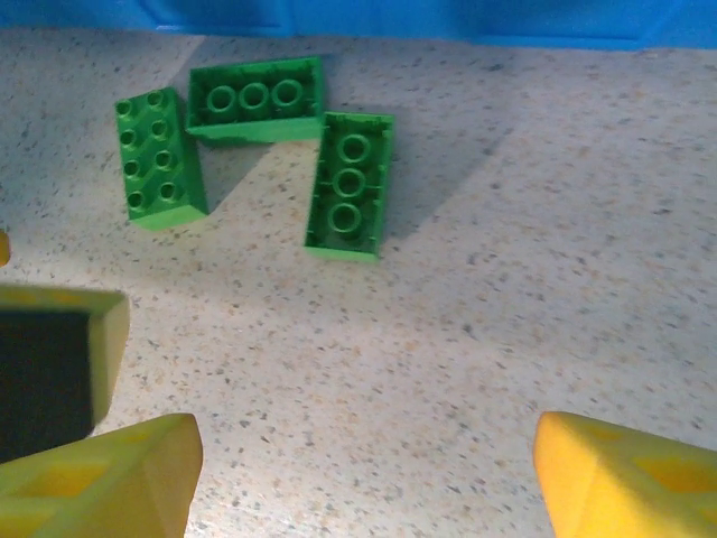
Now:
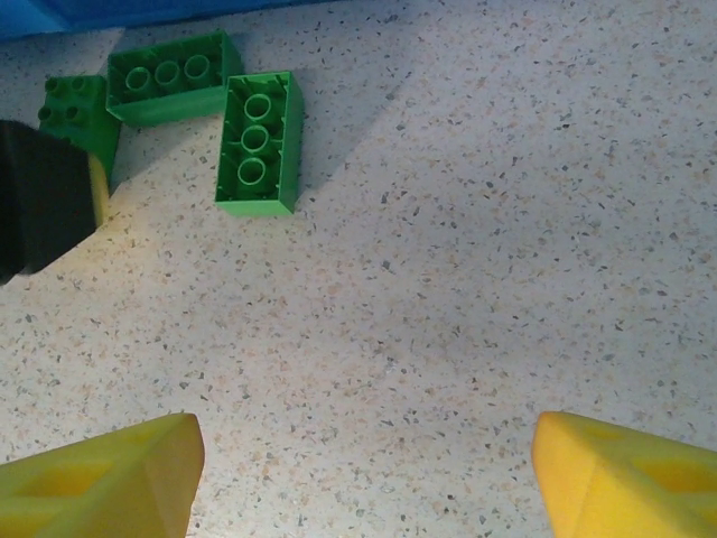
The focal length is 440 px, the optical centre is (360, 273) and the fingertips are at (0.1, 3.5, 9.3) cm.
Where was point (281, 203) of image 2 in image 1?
[374, 256]
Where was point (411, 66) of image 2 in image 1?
[513, 122]
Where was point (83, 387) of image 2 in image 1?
[136, 411]
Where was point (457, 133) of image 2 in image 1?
[554, 202]
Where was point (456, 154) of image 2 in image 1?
[551, 223]
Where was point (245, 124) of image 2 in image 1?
[339, 165]
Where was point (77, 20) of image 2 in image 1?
[165, 24]
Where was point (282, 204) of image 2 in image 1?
[375, 257]
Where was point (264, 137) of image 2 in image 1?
[360, 182]
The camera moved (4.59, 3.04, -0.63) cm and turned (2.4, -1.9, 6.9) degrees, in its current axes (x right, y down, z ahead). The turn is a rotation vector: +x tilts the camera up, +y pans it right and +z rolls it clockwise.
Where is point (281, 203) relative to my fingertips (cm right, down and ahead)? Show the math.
Same point in image 1: (374, 256)
Lens distortion: small
Corrected for the turn = (374, 256) rotated by (-2.4, 1.9, -6.9) degrees = (388, 272)
Shift in x = 388 - 281 = 107 px
Pixels from centre = 388 - 360 = 28 px
Depth = (focal length · move right - pixels from centre · move ahead) / shift = (440 · 4.59 - 28 · (-0.63)) / 107 = (2019.6 - (-17.64)) / 107 = 2037.24 / 107 = 19.0 cm
Right of the camera = (x - centre x) · depth / focal length = (281 - 360) · 19.0 / 440 = -3.4 cm
Down from the camera = (y - centre y) · depth / focal length = (203 - 273) · 19.0 / 440 = -3.0 cm
From the fingertips = (right, down, depth) - fingertips = (-3.4, -3.0, 19.0) - (0.1, 3.5, 9.3) = (-3.5, -6.5, 9.7) cm
Between the fingers? no
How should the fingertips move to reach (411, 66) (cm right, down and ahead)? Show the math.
Same point in image 1: (513, 122)
Lens distortion: small
Corrected for the turn = (513, 122) rotated by (-2.4, 1.9, -6.9) degrees = (509, 123)
Shift in x = 509 - 411 = 98 px
Pixels from centre = 509 - 360 = 149 px
Depth = (focal length · move right - pixels from centre · move ahead) / shift = (440 · 4.59 - 149 · (-0.63)) / 98 = (2019.6 - (-93.87)) / 98 = 2113.47 / 98 = 21.6 cm
Right of the camera = (x - centre x) · depth / focal length = (411 - 360) · 21.6 / 440 = 2.5 cm
Down from the camera = (y - centre y) · depth / focal length = (66 - 273) · 21.6 / 440 = -10.2 cm
From the fingertips = (right, down, depth) - fingertips = (2.5, -10.2, 21.6) - (0.1, 3.5, 9.3) = (2.4, -13.7, 12.3) cm
Between the fingers? no
